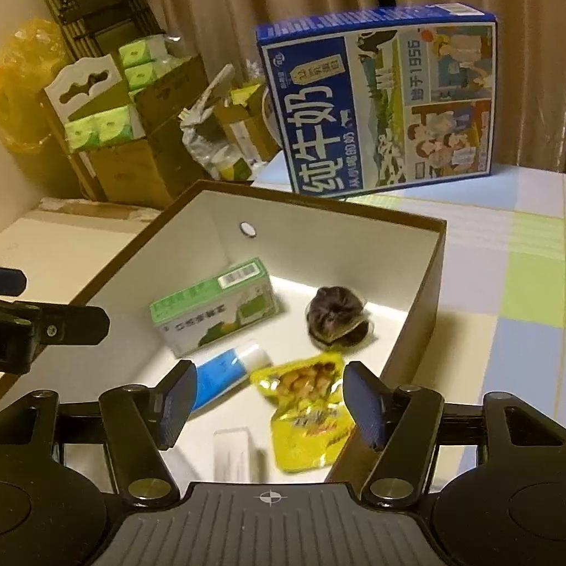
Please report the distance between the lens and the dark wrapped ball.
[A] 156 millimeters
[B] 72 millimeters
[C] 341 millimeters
[C]
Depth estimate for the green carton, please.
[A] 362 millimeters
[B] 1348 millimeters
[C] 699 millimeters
[A]
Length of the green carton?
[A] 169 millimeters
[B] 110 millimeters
[B]
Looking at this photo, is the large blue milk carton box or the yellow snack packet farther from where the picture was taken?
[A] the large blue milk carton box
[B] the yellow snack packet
[A]
